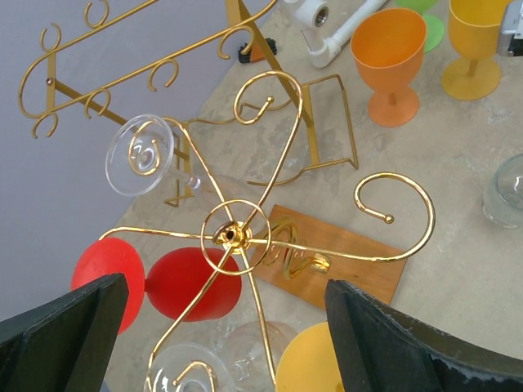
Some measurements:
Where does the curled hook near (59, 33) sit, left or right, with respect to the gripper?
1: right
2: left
2
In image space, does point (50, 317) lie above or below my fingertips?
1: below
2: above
1
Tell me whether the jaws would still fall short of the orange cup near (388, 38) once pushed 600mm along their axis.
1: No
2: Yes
1
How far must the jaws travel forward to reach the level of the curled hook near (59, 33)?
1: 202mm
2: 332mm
2
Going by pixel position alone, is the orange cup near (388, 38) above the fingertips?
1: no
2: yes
2
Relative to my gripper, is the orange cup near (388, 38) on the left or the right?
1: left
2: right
2
